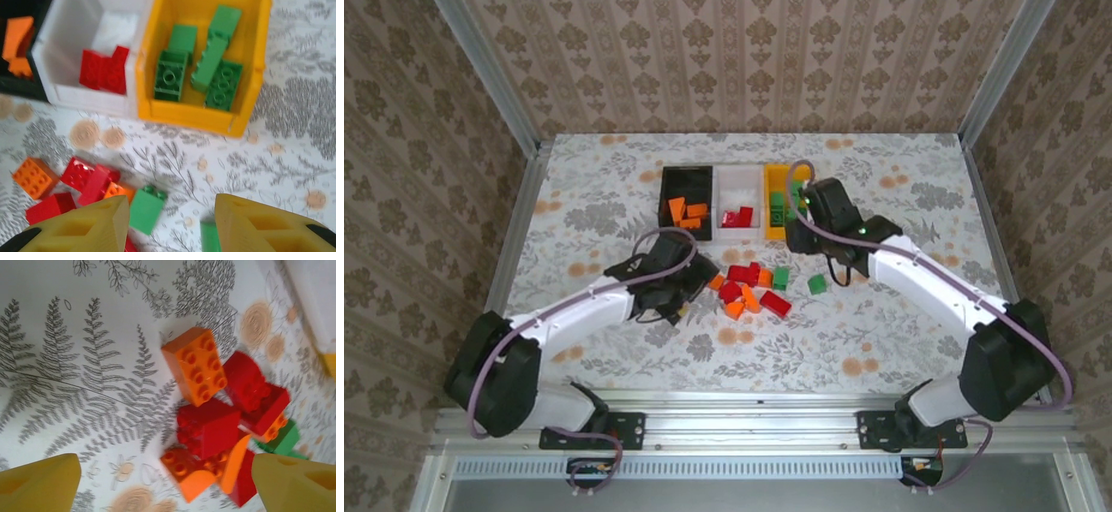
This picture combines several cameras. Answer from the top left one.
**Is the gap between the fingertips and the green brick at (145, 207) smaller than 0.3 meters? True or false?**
true

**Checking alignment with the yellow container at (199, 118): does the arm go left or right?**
right

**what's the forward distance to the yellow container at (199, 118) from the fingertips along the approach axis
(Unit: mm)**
134 millimeters

